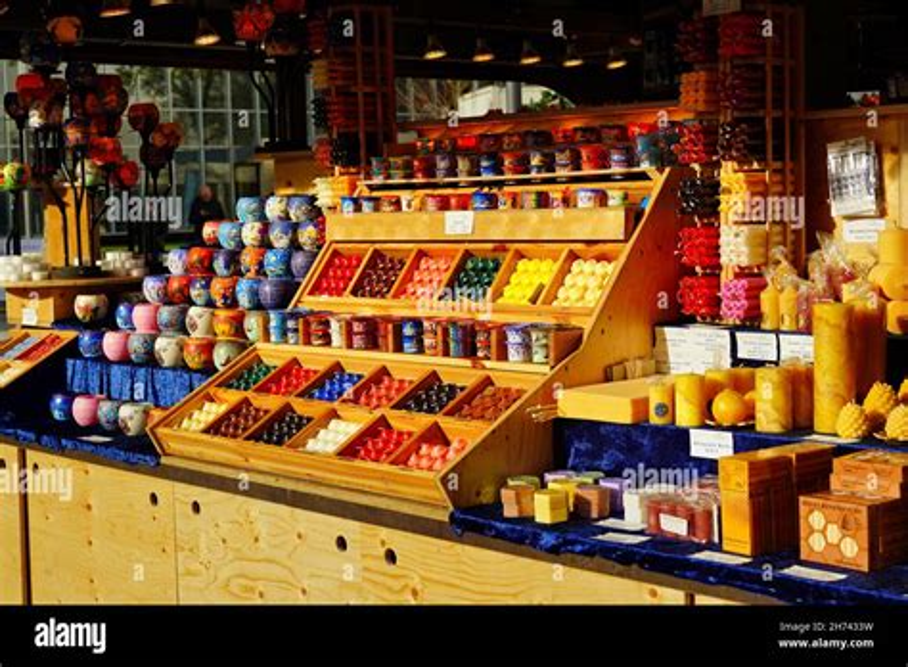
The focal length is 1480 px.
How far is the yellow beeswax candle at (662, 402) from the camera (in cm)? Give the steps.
Endpoints: (661, 379), (661, 425)
Actual span ≈ 13.8 cm
Apparent span = 425 − 379 = 46 px
Depth = focal length × actual span / apparent span = 1480 × 13.8 / 46 = 444.0 cm
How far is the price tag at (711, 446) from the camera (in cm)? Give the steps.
Endpoints: (689, 444), (734, 444)
Actual span ≈ 13.1 cm
Apparent span = 734 − 689 = 45 px
Depth = focal length × actual span / apparent span = 1480 × 13.1 / 45 = 430.8 cm
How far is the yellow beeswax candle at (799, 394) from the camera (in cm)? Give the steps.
Endpoints: (795, 360), (809, 429)
Actual span ≈ 20.5 cm
Apparent span = √((809 − 795)² + (429 − 360)²) = 70 px
Depth = focal length × actual span / apparent span = 1480 × 20.5 / 70 = 433.4 cm
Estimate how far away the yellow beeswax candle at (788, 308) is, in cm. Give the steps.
Endpoints: (788, 285), (788, 331)
Actual span ≈ 14.6 cm
Apparent span = 331 − 285 = 46 px
Depth = focal length × actual span / apparent span = 1480 × 14.6 / 46 = 469.7 cm
